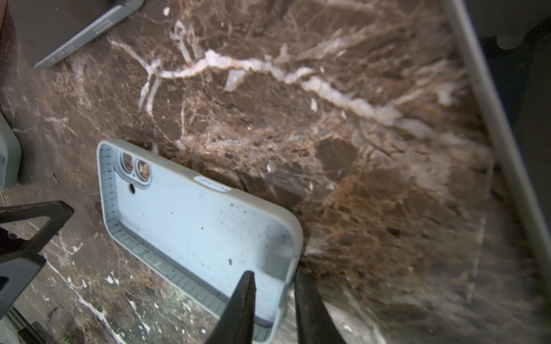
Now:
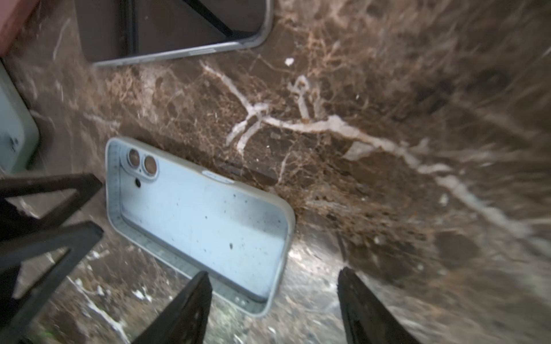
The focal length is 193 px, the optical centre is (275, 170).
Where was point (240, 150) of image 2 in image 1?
[150, 112]
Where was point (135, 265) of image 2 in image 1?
[102, 251]
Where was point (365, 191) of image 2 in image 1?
[249, 119]
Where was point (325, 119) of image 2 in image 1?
[203, 57]
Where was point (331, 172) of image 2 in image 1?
[219, 109]
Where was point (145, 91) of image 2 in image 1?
[78, 82]
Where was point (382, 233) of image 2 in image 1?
[271, 159]
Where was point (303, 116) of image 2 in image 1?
[187, 60]
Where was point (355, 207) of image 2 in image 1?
[244, 138]
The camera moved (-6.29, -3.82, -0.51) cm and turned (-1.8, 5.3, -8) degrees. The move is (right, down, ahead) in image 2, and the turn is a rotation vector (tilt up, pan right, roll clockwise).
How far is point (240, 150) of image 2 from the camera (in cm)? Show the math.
Same point in image 1: (150, 112)
Lens distortion: small
With the camera's turn undone = (150, 112) rotated by (1.8, -5.3, 8) degrees = (132, 82)
Parallax in x = 132 - 240 = -108 px
Pixels from centre = 132 - 275 = -143 px
Depth = (focal length · move right - pixels from centre · move ahead) / parallax = (193 · (-6.29) - (-143) · (-0.51)) / (-108) = (-1213.97 - 72.93) / (-108) = -1286.9 / (-108) = 11.9 cm
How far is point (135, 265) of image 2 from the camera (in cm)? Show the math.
Same point in image 1: (102, 251)
Lens distortion: small, but non-square pixels can throw off triangulation
Depth ≈ 17.3 cm
